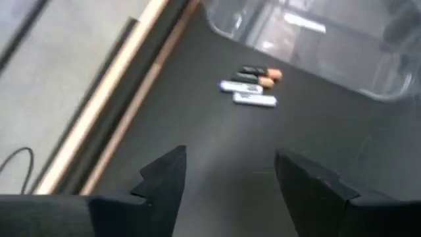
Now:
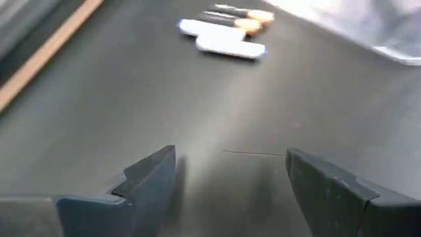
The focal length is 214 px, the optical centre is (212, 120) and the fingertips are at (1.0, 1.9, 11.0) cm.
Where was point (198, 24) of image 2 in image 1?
[234, 83]
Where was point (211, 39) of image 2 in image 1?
[242, 93]
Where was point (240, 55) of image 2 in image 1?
[261, 105]
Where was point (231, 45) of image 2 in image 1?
[254, 96]
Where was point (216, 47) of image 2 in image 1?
[245, 99]
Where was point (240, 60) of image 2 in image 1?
[261, 108]
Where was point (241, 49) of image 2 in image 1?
[260, 99]
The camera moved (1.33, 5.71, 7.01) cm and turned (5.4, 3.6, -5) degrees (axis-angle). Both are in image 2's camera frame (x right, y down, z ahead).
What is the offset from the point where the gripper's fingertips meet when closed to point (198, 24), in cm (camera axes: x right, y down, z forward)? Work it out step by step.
In image 1: (234, 83)
Lens distortion: small
Without the rotation = (234, 83) rotated by (-5.4, -3.6, 5) degrees = (223, 105)
Shift in y = 105 - 24 = 81 px
Pixels from centre = 105 - 120 = -15 px
Depth = (focal length * move down - pixels from centre * move ahead) / shift = (214 * 5.71 - (-15) * 7.01) / 81 = (1221.94 - (-105.15)) / 81 = 1327.09 / 81 = 16.4 cm
Right of the camera = (x - centre x) * depth / focal length = (198 - 212) * 16.4 / 214 = -1.1 cm
Down from the camera = (y - centre y) * depth / focal length = (24 - 120) * 16.4 / 214 = -7.4 cm
Offset = (right, down, depth) - fingertips = (-1.1, -7.4, 16.4) - (1.0, 1.9, 11.0) = (-2.1, -9.3, 5.4) cm
Between the fingers? no
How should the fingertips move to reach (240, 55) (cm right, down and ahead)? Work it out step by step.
In image 1: (261, 105)
Lens distortion: small
Without the rotation = (261, 105) rotated by (-5.4, -3.6, 5) degrees = (247, 129)
Shift in y = 129 - 55 = 74 px
Pixels from centre = 129 - 120 = 9 px
Depth = (focal length * move down - pixels from centre * move ahead) / shift = (214 * 5.71 - 9 * 7.01) / 74 = (1221.94 - 63.09) / 74 = 1158.85 / 74 = 15.7 cm
Right of the camera = (x - centre x) * depth / focal length = (240 - 212) * 15.7 / 214 = 2.1 cm
Down from the camera = (y - centre y) * depth / focal length = (55 - 120) * 15.7 / 214 = -4.8 cm
Offset = (right, down, depth) - fingertips = (2.1, -4.8, 15.7) - (1.0, 1.9, 11.0) = (1.1, -6.7, 4.7) cm
Between the fingers? no
